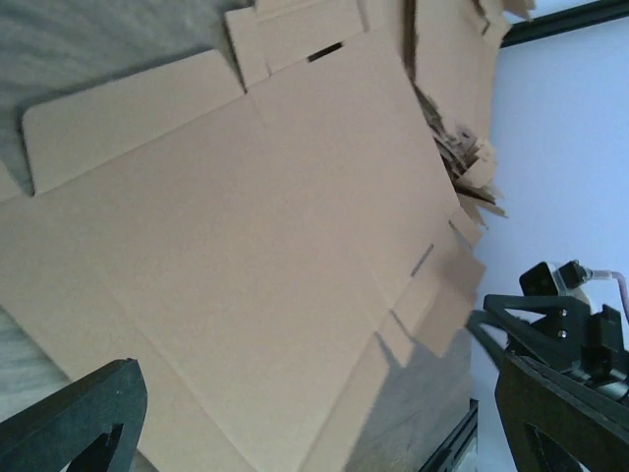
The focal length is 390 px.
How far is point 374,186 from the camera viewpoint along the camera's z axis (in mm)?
374

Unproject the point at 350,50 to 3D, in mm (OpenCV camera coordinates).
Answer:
(28, -165, 336)

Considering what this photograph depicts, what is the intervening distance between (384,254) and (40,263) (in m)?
0.304

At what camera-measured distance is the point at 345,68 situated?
0.331 meters

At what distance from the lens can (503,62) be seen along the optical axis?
2.579ft

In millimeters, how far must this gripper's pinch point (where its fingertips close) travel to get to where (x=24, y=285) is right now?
118

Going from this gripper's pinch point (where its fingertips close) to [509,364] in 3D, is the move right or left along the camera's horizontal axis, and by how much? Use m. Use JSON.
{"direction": "right", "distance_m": 0.045}

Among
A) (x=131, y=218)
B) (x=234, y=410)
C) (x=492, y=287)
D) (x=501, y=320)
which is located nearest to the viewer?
(x=131, y=218)

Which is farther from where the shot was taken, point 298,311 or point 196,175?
point 298,311

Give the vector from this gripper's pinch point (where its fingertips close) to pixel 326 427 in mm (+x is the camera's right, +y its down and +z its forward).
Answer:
(6, 116, 213)

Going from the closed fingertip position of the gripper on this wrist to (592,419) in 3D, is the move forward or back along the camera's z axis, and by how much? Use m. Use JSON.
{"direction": "back", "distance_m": 0.032}

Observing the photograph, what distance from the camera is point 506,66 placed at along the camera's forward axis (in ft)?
2.565

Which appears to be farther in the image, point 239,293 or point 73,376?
point 239,293

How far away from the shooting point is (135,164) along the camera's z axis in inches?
6.87

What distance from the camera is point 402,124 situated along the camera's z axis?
419 millimetres

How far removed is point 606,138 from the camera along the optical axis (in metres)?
0.679

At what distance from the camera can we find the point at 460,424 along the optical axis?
0.655m

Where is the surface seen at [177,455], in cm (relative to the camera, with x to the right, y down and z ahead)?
(-7.1, 10.9, 19.2)

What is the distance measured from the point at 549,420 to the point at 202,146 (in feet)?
0.626

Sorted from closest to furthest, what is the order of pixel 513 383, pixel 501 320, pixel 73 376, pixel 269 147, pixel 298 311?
pixel 513 383, pixel 73 376, pixel 269 147, pixel 298 311, pixel 501 320

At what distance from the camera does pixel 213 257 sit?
212mm

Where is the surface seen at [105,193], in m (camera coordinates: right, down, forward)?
(-0.091, -0.020, 0.163)

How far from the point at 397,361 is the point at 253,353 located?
0.237 metres

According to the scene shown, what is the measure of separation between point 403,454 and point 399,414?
0.054 meters

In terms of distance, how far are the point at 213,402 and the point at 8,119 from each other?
0.531 ft

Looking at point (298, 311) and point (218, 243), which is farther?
point (298, 311)

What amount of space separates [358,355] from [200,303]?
19.1cm
